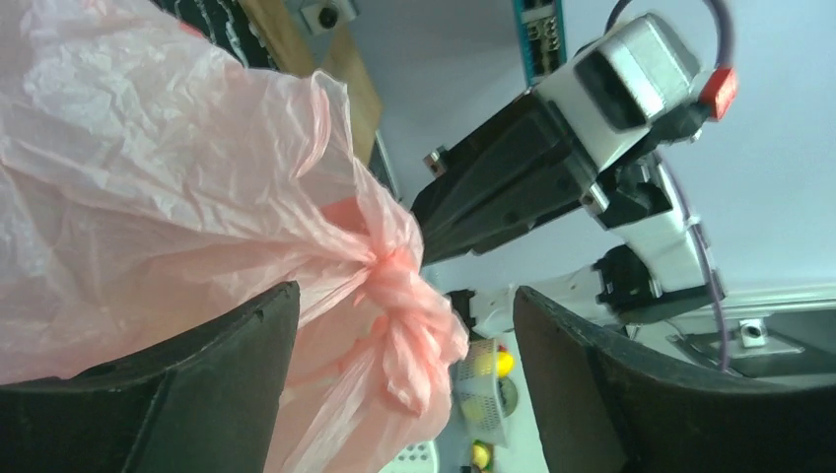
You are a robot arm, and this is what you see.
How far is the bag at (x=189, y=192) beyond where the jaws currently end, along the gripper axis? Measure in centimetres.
About 1.7 centimetres along the axis.
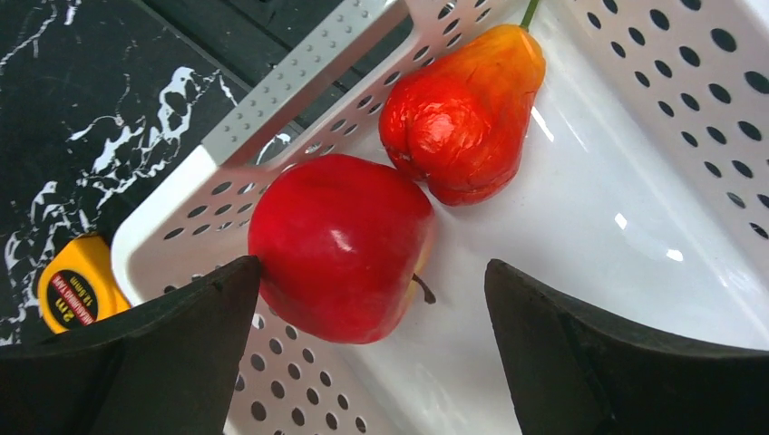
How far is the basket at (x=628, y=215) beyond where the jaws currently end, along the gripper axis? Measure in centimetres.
About 3.4 centimetres along the axis.
